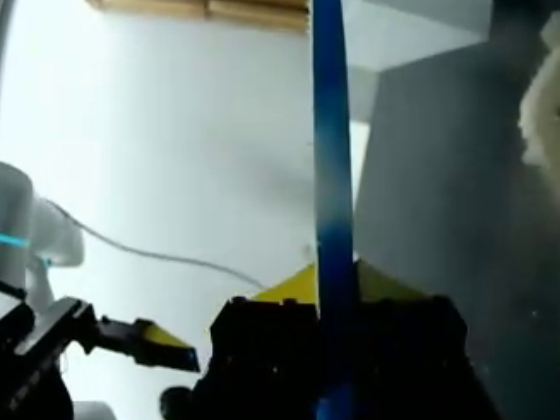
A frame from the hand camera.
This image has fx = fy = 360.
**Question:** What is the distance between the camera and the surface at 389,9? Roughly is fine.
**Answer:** Around 28 centimeters.

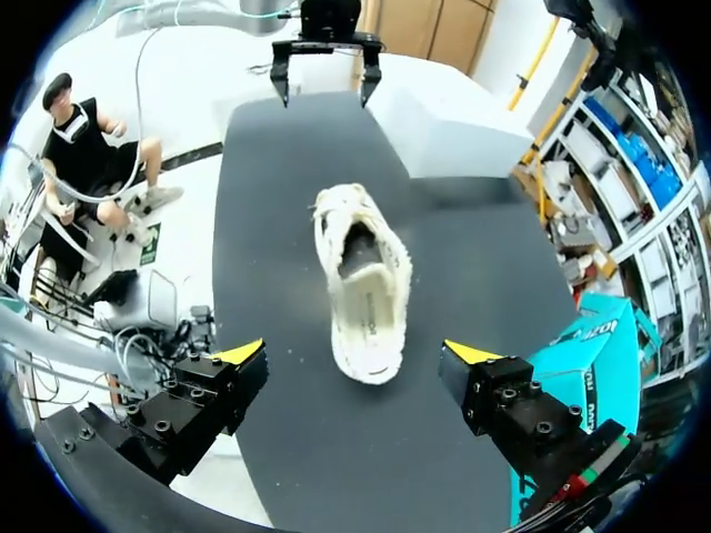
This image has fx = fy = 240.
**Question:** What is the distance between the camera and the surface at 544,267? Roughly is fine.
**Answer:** Around 38 centimeters.

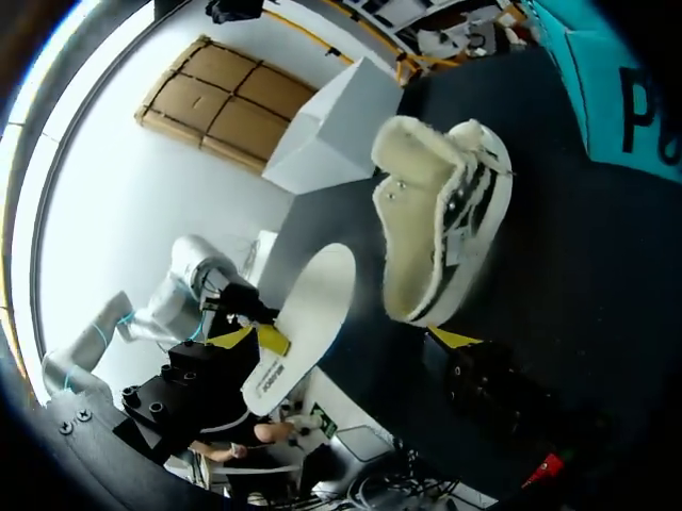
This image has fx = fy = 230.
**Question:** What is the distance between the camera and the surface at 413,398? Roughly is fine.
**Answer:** Around 21 centimeters.

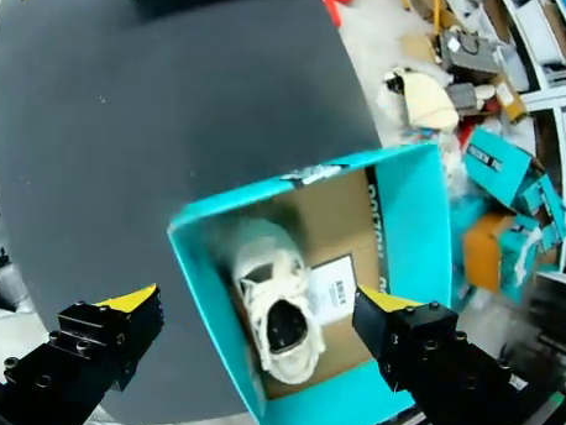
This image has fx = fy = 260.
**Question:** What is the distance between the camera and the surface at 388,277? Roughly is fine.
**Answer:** Around 40 centimeters.

